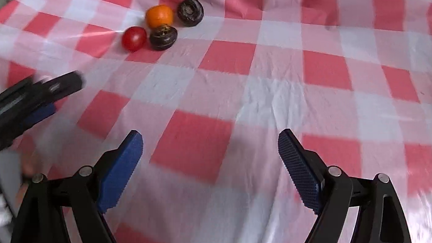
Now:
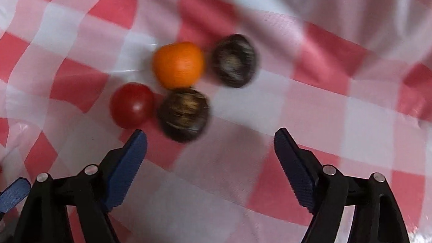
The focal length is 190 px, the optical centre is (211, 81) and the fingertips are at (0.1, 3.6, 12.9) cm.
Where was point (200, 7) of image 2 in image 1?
out of view
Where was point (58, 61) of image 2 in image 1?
[83, 26]
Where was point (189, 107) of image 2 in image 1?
[166, 28]
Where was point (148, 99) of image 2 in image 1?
[143, 33]
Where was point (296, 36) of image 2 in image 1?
out of view
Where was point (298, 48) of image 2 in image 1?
out of view
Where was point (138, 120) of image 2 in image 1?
[137, 44]
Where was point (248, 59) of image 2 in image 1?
[198, 7]
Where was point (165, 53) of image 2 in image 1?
[152, 10]
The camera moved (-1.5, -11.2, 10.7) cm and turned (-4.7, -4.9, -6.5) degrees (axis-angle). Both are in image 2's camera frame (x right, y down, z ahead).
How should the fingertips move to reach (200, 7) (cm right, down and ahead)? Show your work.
Same point in image 1: out of view, so can't triangulate
Estimated depth ~ 15.6 cm
Right of the camera ~ -0.9 cm
Down from the camera ~ -6.5 cm
From the fingertips = (right, down, depth) - fingertips = (-0.9, -6.5, 15.6) - (0.1, 3.6, 12.9) = (-1.0, -10.1, 2.7) cm
Would closing now pinch that exact spot? no
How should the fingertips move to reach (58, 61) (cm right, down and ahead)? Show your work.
Same point in image 1: (83, 26)
Lens distortion: too large to triangulate
Estimated depth ~ 14.8 cm
Right of the camera ~ -15.7 cm
Down from the camera ~ -2.1 cm
From the fingertips = (right, down, depth) - fingertips = (-15.7, -2.1, 14.8) - (0.1, 3.6, 12.9) = (-15.8, -5.7, 1.9) cm
Would closing now pinch that exact spot? no
